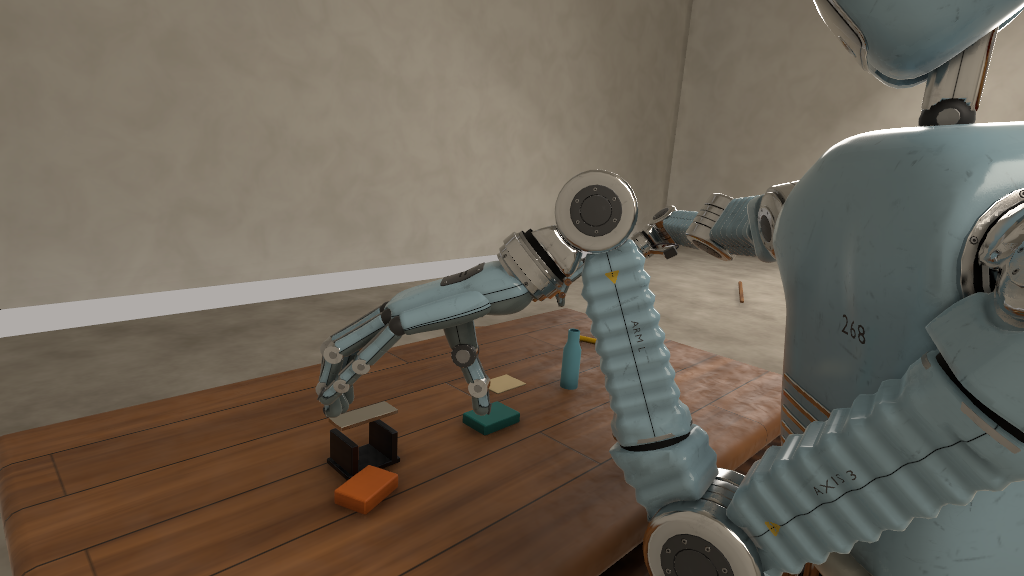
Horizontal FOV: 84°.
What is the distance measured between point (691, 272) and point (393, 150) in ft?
11.36

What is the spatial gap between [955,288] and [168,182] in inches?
186.86

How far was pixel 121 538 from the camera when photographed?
613 millimetres

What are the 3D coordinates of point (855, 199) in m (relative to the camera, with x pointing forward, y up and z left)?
(0.466, 0.072, -0.280)

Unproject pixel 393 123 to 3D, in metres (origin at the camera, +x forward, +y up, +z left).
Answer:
(5.326, 1.533, 1.105)

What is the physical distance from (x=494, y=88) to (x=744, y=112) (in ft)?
12.90

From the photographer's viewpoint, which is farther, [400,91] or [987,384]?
[400,91]

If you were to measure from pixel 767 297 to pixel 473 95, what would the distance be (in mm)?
3541

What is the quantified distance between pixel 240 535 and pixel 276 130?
14.910ft

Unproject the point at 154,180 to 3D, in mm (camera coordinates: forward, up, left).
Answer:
(4078, 767, 2551)

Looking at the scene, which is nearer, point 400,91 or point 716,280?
point 400,91

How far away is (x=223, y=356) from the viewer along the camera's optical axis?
3136 millimetres

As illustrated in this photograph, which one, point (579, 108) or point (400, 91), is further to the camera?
point (579, 108)

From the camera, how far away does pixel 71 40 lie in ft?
11.81

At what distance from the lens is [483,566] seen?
0.61 metres

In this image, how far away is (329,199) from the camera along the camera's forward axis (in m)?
5.04

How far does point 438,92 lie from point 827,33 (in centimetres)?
506.7

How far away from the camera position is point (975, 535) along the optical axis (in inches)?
16.61

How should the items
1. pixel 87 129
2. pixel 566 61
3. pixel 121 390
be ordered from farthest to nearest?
pixel 566 61
pixel 87 129
pixel 121 390

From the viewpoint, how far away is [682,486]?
0.45 meters

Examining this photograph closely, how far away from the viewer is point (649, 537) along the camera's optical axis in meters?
0.46

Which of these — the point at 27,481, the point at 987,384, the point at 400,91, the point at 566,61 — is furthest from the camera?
the point at 566,61

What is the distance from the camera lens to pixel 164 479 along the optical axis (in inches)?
28.34
